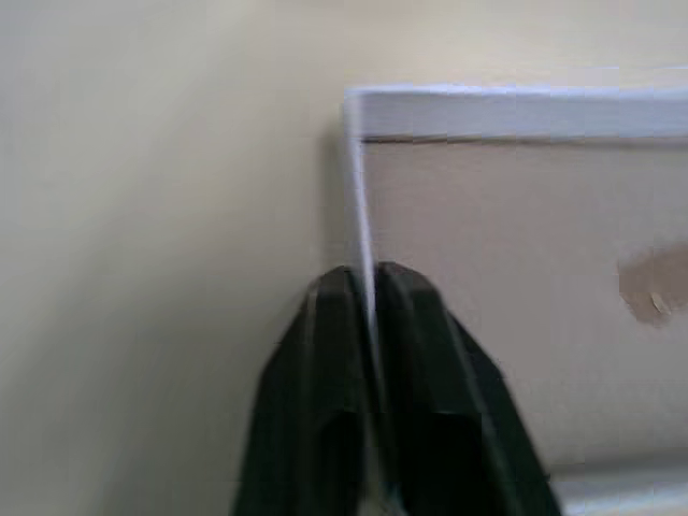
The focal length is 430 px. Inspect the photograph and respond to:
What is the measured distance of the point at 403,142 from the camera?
0.12 meters

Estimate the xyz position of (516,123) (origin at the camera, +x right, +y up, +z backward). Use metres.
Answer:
(0.049, 0.037, -0.117)

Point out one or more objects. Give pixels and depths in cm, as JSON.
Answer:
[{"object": "thin wall", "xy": [357, 205], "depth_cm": 10.4}]

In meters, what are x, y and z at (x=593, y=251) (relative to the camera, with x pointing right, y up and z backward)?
(0.070, 0.002, -0.115)

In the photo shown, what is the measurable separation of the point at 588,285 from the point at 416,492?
0.251 feet

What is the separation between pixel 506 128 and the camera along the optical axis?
119 millimetres

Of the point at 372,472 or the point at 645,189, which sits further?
the point at 645,189

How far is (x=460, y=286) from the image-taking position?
0.11m

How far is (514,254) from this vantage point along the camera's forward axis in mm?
112

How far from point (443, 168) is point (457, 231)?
1.9 centimetres

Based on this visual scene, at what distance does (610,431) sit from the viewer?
9.6 centimetres

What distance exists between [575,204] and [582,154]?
1.8cm

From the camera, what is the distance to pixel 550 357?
4.01 inches

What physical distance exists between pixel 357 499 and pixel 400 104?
0.09m

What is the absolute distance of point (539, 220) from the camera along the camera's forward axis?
4.60 inches

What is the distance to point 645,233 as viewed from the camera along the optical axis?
4.72 inches

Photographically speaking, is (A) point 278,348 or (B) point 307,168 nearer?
(A) point 278,348
